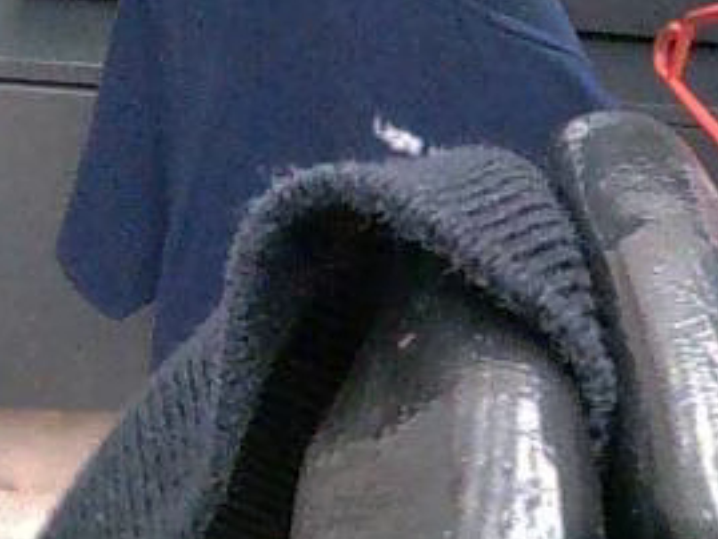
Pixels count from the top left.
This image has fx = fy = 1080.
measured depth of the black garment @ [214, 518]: 7.8 cm
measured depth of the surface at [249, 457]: 7.6 cm
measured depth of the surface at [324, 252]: 7.1 cm
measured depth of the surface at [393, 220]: 6.8 cm
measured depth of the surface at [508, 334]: 6.2 cm
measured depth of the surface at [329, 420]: 6.5 cm
